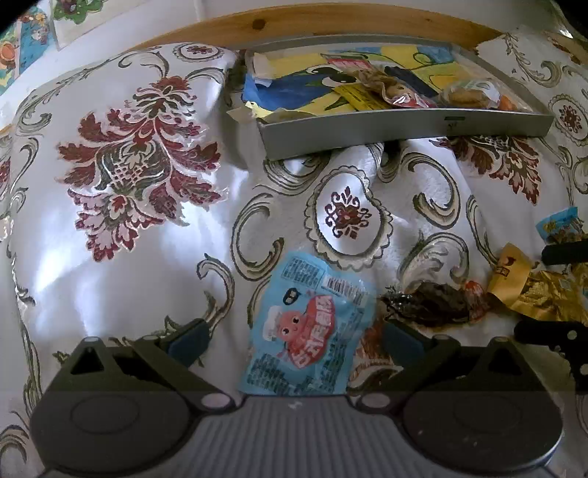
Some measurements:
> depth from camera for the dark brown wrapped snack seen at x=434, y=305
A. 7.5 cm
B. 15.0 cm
B
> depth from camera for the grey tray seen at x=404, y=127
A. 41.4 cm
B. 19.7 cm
B
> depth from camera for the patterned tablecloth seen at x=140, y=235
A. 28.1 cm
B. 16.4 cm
B
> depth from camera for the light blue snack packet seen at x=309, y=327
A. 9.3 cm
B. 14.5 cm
B
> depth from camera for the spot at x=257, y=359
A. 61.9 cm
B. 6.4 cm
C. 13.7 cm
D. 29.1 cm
C
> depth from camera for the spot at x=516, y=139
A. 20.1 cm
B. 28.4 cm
A
